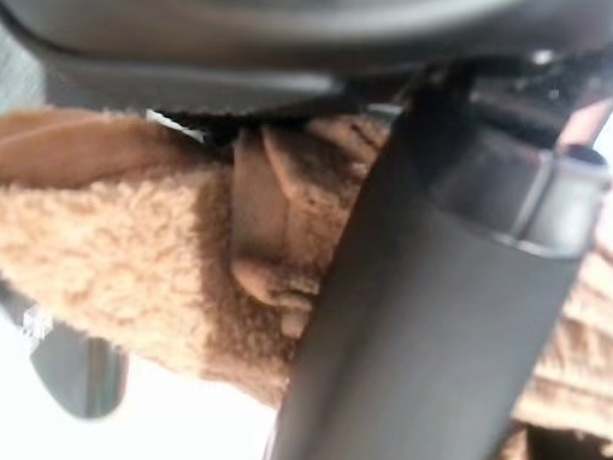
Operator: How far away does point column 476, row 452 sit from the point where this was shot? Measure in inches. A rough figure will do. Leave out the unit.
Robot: 3
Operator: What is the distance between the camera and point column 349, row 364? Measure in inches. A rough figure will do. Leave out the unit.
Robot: 3
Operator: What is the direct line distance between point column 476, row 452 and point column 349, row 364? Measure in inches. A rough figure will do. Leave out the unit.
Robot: 1
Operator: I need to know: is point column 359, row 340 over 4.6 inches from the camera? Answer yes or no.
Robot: No.
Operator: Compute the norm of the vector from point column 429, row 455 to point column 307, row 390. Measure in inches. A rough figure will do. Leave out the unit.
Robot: 1
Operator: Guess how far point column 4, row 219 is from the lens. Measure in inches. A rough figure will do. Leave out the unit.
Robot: 3
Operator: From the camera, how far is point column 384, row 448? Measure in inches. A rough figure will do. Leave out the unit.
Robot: 3
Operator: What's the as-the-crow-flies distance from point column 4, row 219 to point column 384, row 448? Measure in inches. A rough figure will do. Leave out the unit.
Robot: 4
